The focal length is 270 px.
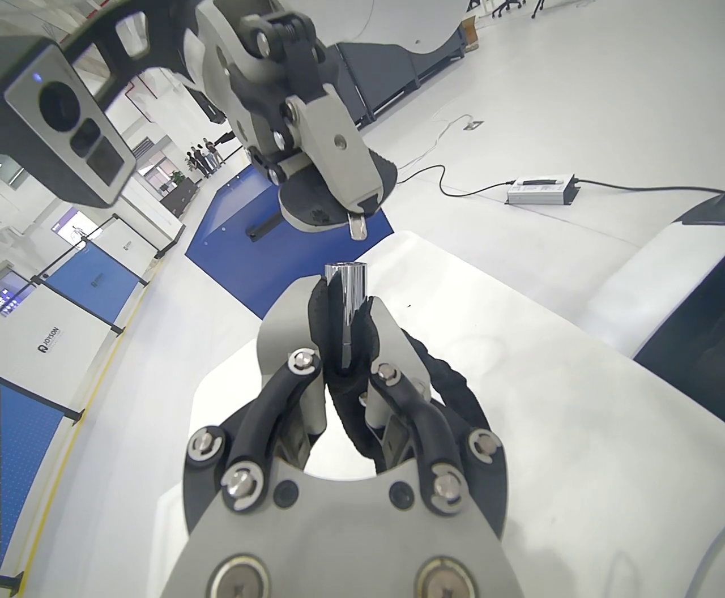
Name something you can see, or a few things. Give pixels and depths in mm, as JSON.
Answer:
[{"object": "lock", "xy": [346, 278], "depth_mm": 120}]

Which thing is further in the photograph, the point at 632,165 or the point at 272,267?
the point at 632,165

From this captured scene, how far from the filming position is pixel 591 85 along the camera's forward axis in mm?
1650

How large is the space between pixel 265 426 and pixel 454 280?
15.87 inches

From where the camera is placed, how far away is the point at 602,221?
1.018m

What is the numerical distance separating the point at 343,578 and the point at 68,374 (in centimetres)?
410.0

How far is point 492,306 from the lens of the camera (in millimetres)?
353

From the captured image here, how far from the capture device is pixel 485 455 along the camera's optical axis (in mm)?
69

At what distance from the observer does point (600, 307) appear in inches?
21.23

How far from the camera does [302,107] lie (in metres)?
0.109

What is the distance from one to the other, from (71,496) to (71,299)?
261.1 cm

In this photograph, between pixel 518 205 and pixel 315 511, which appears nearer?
pixel 315 511

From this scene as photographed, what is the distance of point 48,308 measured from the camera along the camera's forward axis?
2.903 m

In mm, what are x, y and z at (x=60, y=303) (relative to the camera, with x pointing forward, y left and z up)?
(3068, 3479, 4)

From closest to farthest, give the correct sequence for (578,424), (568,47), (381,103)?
(578,424), (568,47), (381,103)

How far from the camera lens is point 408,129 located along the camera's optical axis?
110.88 inches

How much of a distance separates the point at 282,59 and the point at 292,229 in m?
0.491

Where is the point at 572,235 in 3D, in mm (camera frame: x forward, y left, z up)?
(1053, -913, 276)
